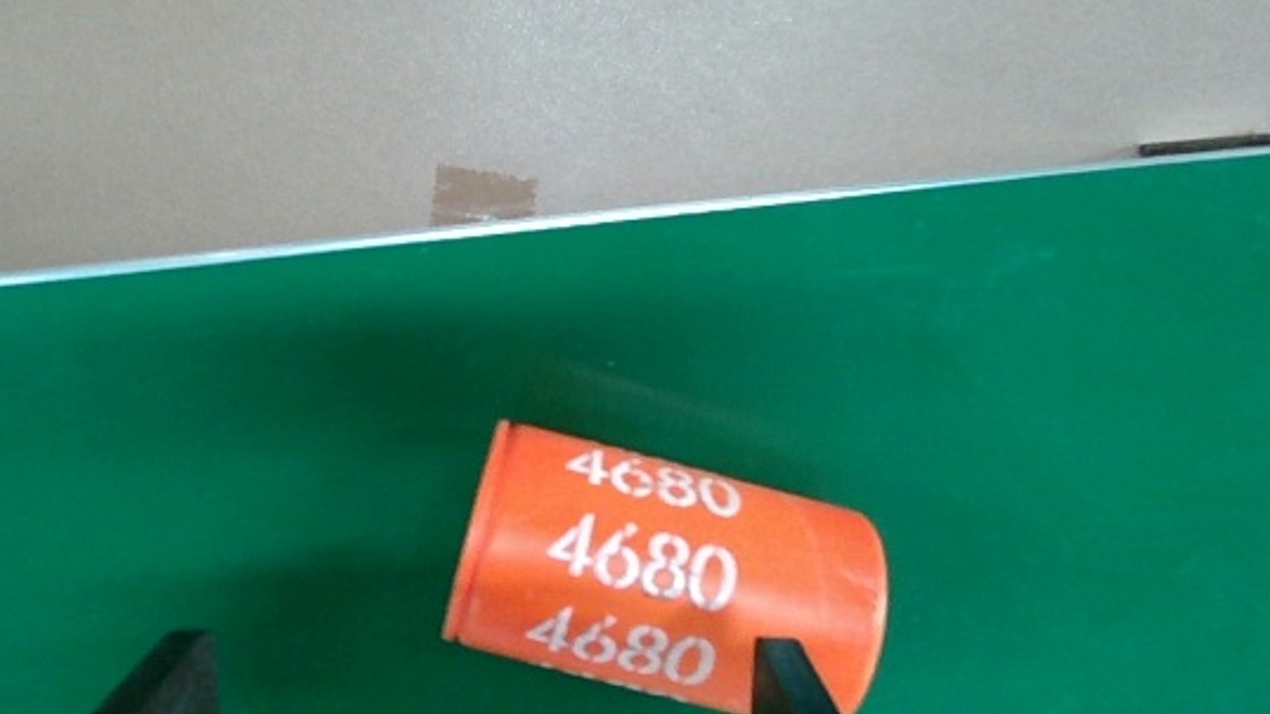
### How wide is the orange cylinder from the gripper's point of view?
approximately 4.2cm

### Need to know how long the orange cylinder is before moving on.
approximately 7.8cm

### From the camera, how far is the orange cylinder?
approximately 16.3cm

